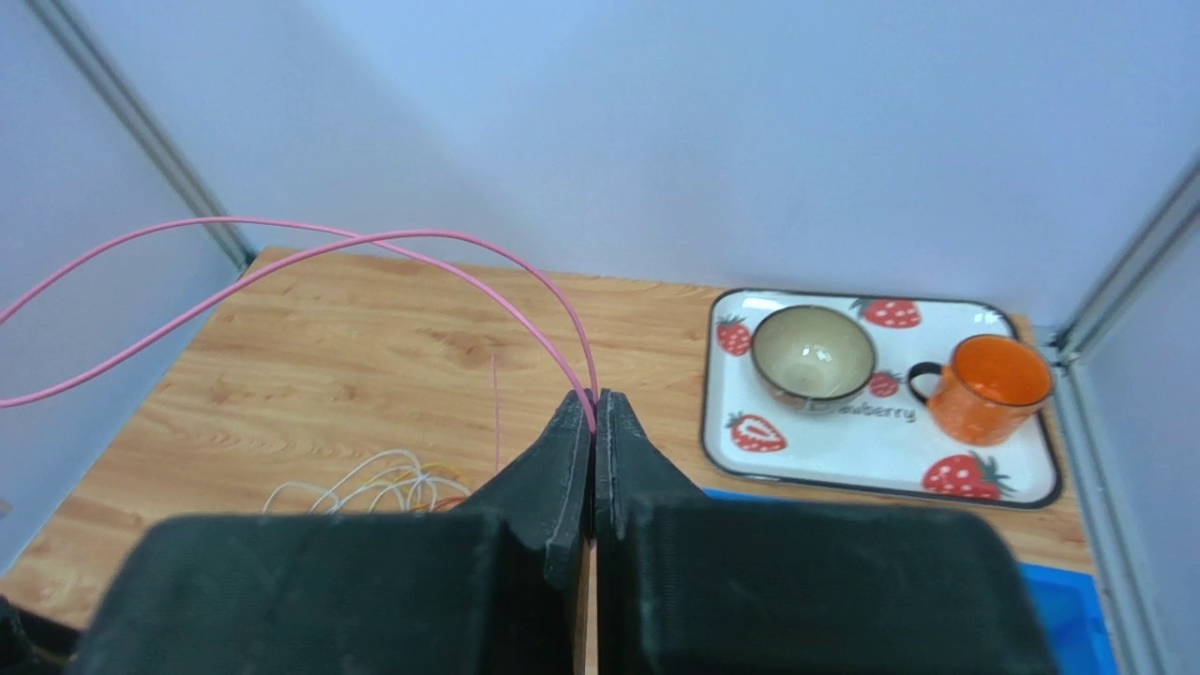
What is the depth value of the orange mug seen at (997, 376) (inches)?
Approx. 24.0 in.
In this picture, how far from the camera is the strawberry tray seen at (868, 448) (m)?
Approx. 0.642 m.
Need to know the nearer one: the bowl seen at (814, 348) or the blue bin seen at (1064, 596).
The blue bin.
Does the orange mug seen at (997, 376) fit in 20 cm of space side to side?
Yes.
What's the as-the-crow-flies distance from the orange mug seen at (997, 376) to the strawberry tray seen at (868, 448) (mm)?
Approx. 146 mm.
